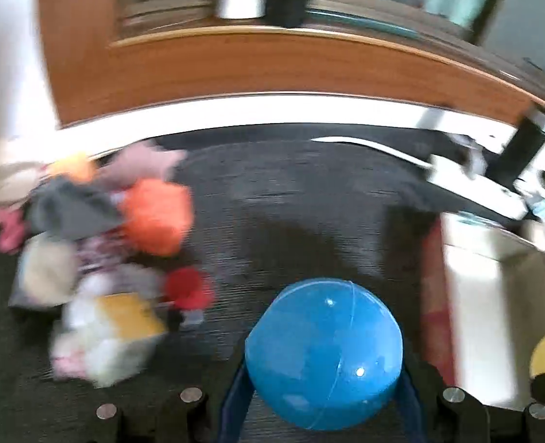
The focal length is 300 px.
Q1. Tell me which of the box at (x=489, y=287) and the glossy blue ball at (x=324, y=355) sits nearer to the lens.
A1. glossy blue ball

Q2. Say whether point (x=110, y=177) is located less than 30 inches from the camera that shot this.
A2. Yes.

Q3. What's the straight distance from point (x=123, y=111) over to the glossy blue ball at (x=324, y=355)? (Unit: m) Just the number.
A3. 0.433

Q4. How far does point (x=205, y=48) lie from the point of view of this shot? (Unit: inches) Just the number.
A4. 13.5

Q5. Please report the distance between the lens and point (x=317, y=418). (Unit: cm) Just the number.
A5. 7.5

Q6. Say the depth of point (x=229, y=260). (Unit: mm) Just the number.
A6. 293

